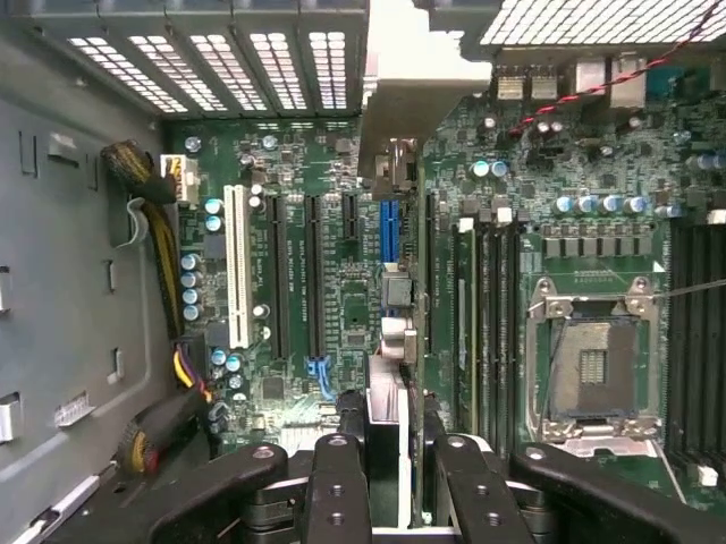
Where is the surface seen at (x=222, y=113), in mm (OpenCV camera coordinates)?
(-72, -86, 232)

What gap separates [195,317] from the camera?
23.9cm

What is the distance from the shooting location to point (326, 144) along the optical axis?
0.243 m

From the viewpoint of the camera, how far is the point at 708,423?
0.254 m

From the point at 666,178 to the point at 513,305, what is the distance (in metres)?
0.112

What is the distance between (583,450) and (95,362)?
0.247 metres

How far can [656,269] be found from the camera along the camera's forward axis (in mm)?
251

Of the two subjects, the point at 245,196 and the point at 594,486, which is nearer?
the point at 594,486

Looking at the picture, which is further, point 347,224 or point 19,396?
point 347,224

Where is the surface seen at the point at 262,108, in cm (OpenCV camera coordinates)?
(-5.0, -8.6, 22.5)

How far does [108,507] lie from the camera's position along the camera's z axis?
0.513ft

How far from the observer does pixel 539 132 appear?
24.0 centimetres

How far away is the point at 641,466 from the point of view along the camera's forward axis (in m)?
0.258

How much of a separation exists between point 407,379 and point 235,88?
0.489 feet

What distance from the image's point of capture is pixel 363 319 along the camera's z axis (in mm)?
249
